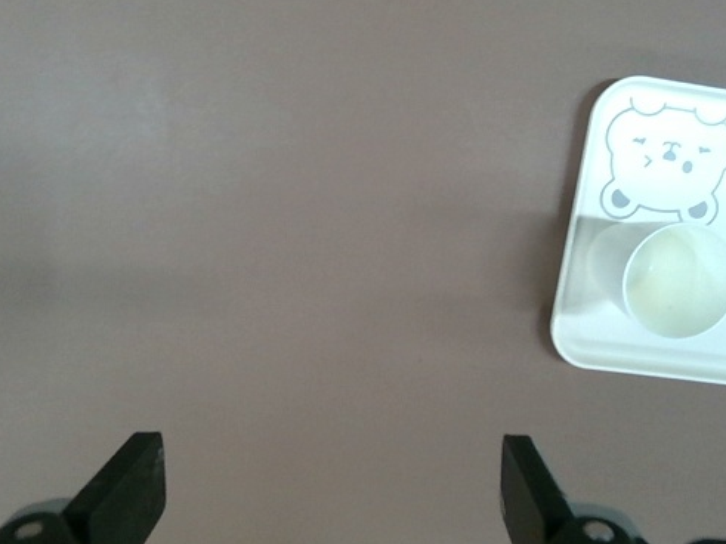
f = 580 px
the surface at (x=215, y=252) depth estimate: 43 cm.
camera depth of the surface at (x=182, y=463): 46 cm.
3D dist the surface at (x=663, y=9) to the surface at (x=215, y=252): 37 cm.
